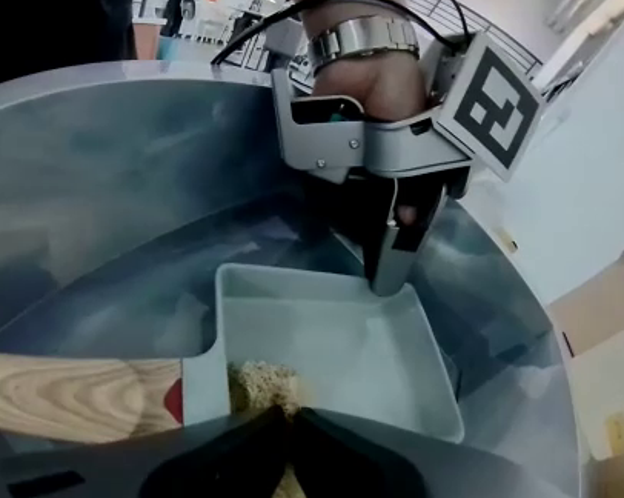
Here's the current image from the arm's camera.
excess range of the spot at pixel 252,156 relative to the spot at pixel 215,125 (centimeters) = 5.6
deeper object, the spot at pixel 489,323 vs the spot at pixel 169,228 = spot at pixel 489,323
the spot at pixel 291,211 or the spot at pixel 243,166 in front = spot at pixel 243,166
the spot at pixel 252,156 distance from the spot at pixel 489,323 (centimeters) = 30.4
lens-to-spot at pixel 211,225 distance (centimeters) = 20.3
the spot at pixel 169,228–the spot at pixel 243,166 distance (centimeters) = 8.3
the spot at pixel 291,211 ↔ the spot at pixel 215,125 distance (centimeters) = 14.0
